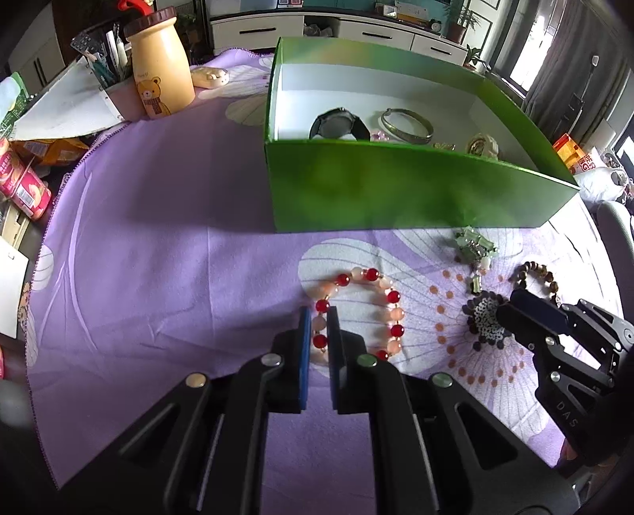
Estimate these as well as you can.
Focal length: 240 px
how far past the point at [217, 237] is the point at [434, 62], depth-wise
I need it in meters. 0.053 m
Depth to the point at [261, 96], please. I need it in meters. 0.240 m
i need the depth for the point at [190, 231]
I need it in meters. 0.152 m
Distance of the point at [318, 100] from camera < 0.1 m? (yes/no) no
